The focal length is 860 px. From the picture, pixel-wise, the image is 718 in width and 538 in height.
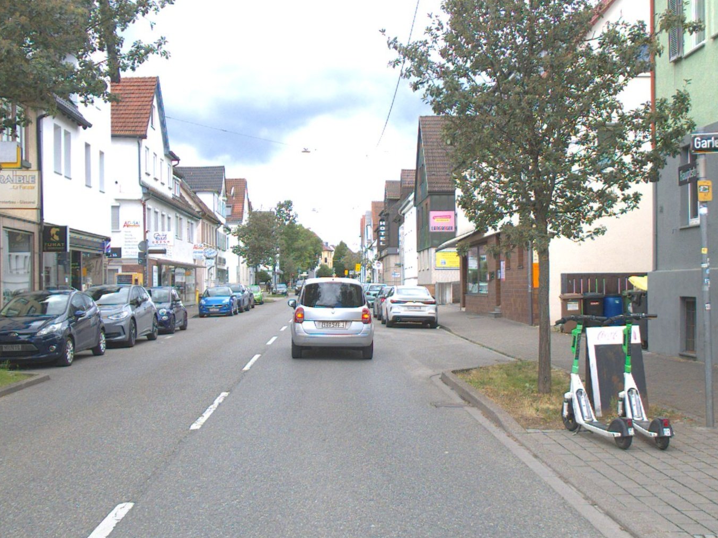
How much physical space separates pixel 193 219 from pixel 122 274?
1446 cm

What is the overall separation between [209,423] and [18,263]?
19.8m

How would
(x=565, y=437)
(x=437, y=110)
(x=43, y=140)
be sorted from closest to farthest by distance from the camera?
(x=565, y=437) < (x=437, y=110) < (x=43, y=140)

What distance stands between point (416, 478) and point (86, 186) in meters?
27.6

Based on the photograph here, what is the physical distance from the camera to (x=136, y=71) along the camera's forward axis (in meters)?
13.4

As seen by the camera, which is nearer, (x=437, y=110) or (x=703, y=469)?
(x=703, y=469)

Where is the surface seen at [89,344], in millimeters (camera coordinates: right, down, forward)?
(-5694, 1527, 17962)

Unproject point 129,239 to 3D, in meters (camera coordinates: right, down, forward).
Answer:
(-11.51, -1.42, 42.63)

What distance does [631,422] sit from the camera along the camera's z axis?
7.81m

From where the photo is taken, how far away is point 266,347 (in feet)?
68.1

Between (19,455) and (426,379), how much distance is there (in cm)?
741

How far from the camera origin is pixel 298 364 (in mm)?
16348

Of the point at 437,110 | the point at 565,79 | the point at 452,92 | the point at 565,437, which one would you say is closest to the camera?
the point at 565,437

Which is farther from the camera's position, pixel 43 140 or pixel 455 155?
pixel 43 140

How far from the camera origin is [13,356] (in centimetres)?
1607

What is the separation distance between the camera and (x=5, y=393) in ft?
39.8

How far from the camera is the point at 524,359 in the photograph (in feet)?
58.0

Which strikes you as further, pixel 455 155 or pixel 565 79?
pixel 455 155

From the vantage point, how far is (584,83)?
11.2m

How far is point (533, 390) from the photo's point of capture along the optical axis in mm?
12228

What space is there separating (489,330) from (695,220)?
11678mm

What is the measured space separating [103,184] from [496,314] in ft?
54.2

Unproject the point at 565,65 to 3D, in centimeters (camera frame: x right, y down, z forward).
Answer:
(262, -245, 1091)
